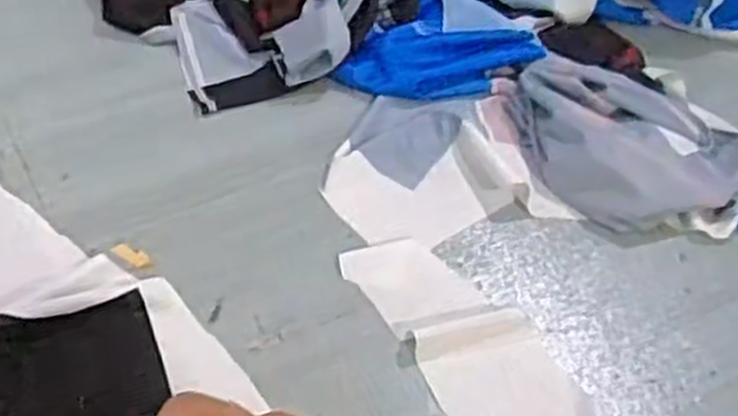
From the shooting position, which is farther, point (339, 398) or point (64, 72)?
point (64, 72)

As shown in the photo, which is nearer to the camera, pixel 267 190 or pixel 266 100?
pixel 267 190

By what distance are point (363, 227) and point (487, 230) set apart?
93 mm

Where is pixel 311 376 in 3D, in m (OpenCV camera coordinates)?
(-0.037, 0.107, 0.574)

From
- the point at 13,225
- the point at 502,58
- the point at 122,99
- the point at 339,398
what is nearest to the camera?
the point at 339,398

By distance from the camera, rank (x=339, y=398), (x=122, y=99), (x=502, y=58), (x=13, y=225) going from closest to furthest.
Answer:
(x=339, y=398), (x=13, y=225), (x=122, y=99), (x=502, y=58)

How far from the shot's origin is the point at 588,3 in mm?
832

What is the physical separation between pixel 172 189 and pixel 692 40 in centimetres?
52.2

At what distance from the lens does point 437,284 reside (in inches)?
24.91

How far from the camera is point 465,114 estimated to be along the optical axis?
0.76 m

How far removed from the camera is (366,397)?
1.869ft

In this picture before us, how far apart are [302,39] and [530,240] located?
0.851ft

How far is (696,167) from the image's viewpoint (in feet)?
2.34

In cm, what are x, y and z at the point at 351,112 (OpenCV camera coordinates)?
(-1.5, -8.1, 73.9)

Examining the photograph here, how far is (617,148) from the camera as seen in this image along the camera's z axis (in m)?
0.71

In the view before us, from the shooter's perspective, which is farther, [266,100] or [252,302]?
[266,100]

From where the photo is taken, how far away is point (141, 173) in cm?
67.0

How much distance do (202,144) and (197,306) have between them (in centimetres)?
15.3

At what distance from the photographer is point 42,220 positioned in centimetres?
63.5

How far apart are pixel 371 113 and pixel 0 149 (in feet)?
0.96

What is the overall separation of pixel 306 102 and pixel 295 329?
0.732ft

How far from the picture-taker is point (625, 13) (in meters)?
0.88

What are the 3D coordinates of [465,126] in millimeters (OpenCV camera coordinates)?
(79, -68, 725)
